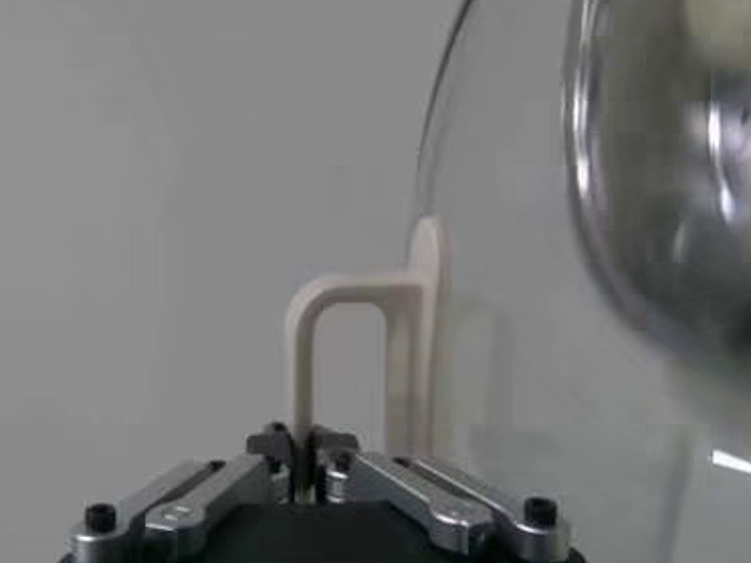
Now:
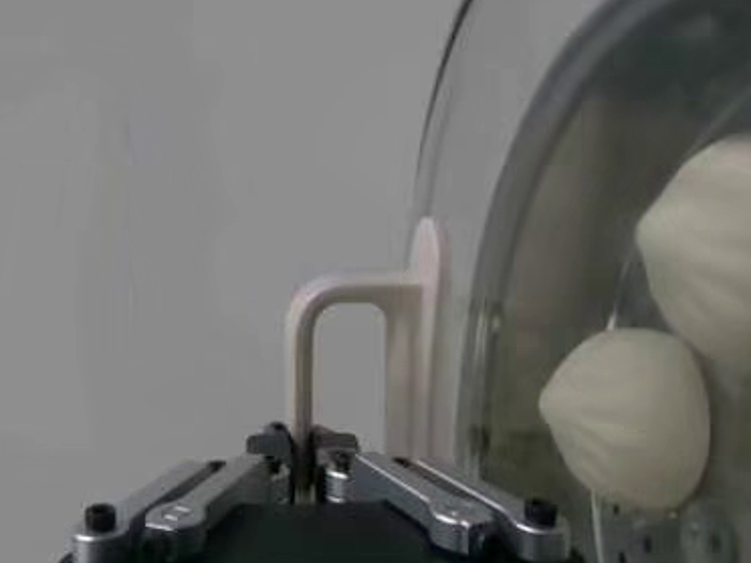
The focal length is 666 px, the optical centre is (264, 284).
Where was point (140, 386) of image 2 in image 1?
[202, 144]
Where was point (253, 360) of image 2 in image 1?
[320, 116]
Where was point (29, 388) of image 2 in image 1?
[87, 148]
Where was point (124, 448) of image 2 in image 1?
[184, 211]
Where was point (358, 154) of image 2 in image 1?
out of view
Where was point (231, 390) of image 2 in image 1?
[296, 148]
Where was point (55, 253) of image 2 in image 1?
[117, 4]
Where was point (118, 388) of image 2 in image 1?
[179, 147]
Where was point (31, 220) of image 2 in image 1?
out of view
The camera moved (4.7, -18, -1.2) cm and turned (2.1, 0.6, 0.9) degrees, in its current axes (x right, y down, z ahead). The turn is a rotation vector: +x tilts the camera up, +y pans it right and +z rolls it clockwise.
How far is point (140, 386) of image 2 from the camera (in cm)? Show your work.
In image 1: (202, 144)
Lens distortion: small
Corrected for the turn = (202, 144) rotated by (-2.1, -0.6, -0.9) degrees = (193, 170)
Parallax in y = 170 - 386 = -216 px
Pixels from centre = 170 - 284 = -114 px
Depth = (focal length * move down - pixels from centre * move ahead) / parallax = (666 * (-18) - (-114) * (-1.2)) / (-216) = (-11988 - 136.8) / (-216) = -12124.8 / (-216) = 56.1 cm
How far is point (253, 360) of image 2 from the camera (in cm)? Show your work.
In image 1: (320, 116)
Lens distortion: small
Corrected for the turn = (320, 116) rotated by (-2.1, -0.6, -0.9) degrees = (310, 141)
Parallax in y = 141 - 360 = -219 px
Pixels from centre = 141 - 284 = -143 px
Depth = (focal length * move down - pixels from centre * move ahead) / parallax = (666 * (-18) - (-143) * (-1.2)) / (-219) = (-11988 - 171.6) / (-219) = -12159.6 / (-219) = 55.5 cm
